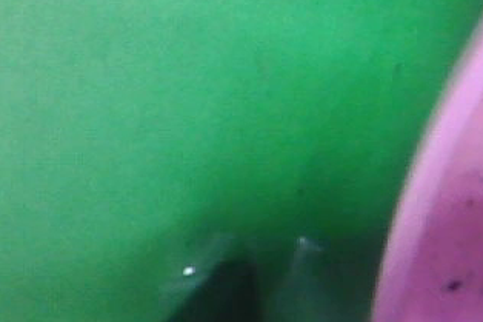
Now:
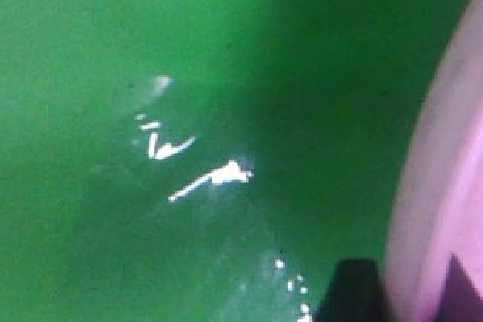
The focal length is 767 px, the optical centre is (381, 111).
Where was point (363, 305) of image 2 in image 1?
on the gripper
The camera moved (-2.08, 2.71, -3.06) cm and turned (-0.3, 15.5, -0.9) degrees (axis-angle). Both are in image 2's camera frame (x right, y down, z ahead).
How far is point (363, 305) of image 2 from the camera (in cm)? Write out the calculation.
Same point in image 1: it moves with the camera, so can't triangulate
Depth ≈ 9.9 cm
